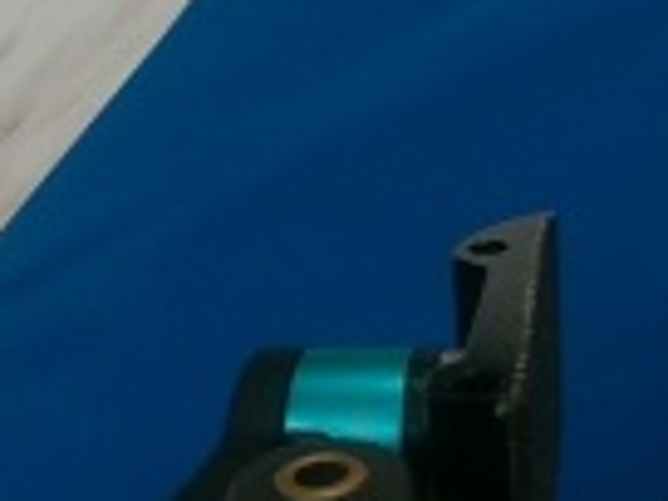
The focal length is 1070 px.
> Looking at this photo, what's the depth of the spot at (154, 194)?
A: 46.4 cm
B: 23.3 cm
B
> Who's farther from the camera here, the spot at (518, 473) or the spot at (405, 243)?
A: the spot at (405, 243)
B: the spot at (518, 473)
A
> Less than 30 cm from the camera: is that where the spot at (361, 85) is?
A: Yes
B: No
A
> What's the z-distance of the spot at (56, 419) from the camera?
A: 20.9 cm
B: 10.2 cm
A
> Give me the range from the camera to the spot at (144, 410).
A: 10.1 cm
B: 20.1 cm
C: 40.0 cm
D: 5.0 cm
B
> At what distance from the camera does the spot at (203, 444) appear?
A: 18.9 cm
B: 88.8 cm
C: 31.7 cm
D: 53.1 cm
A
